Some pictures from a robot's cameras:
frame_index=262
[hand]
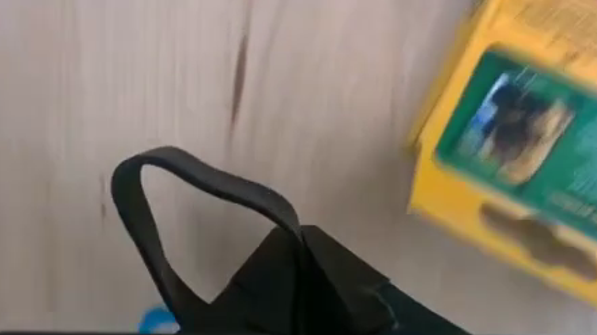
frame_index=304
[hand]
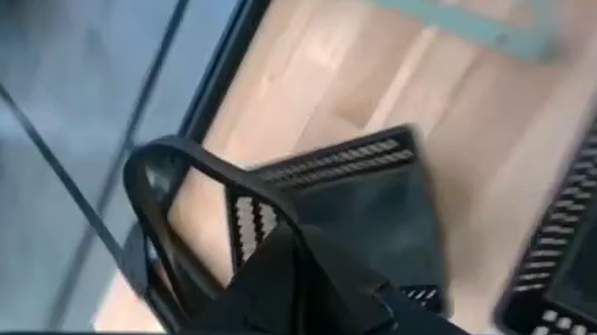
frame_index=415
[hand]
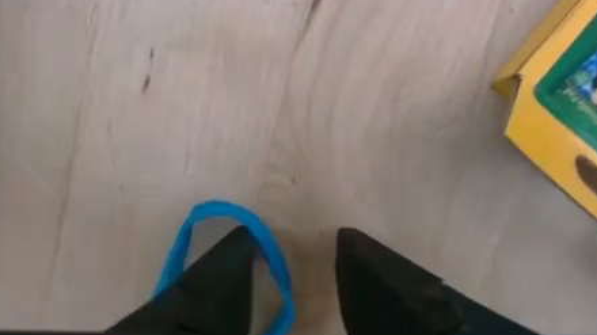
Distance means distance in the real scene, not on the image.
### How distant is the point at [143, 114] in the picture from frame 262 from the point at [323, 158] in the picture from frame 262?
about 5.1 centimetres

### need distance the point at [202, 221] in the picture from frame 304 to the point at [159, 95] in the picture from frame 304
about 146.5 centimetres

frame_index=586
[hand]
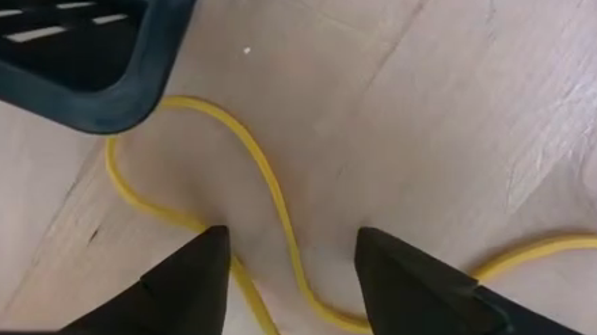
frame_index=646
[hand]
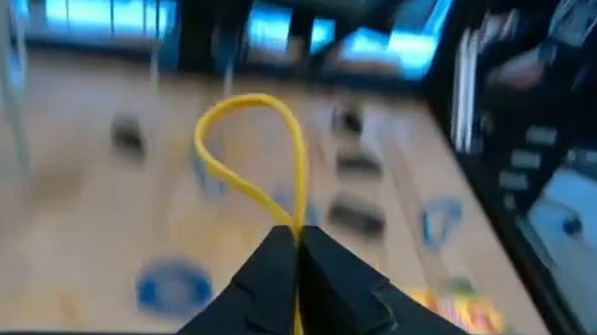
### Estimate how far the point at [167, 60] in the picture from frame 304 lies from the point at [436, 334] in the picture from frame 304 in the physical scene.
about 184.3 centimetres

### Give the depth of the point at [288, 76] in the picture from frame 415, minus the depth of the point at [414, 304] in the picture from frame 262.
4.0 centimetres

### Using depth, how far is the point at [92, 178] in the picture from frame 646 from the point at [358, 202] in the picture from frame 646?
about 27.5 centimetres

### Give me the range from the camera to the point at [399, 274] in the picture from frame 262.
about 12.4 centimetres

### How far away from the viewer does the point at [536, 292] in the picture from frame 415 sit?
about 11.5 centimetres

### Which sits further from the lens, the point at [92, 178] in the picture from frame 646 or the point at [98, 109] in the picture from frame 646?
the point at [98, 109] in the picture from frame 646

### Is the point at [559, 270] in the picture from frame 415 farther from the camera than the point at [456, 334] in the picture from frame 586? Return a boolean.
true

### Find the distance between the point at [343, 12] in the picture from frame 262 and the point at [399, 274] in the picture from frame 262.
about 7.4 centimetres

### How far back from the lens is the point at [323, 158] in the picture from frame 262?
about 12.2 centimetres

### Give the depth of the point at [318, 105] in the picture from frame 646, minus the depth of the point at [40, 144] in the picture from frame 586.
53.6 centimetres

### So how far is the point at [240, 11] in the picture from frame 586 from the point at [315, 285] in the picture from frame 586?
about 6.8 centimetres

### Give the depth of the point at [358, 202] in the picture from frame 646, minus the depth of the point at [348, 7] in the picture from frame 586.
37.5 centimetres

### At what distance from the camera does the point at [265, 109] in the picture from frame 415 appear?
about 11.0 centimetres

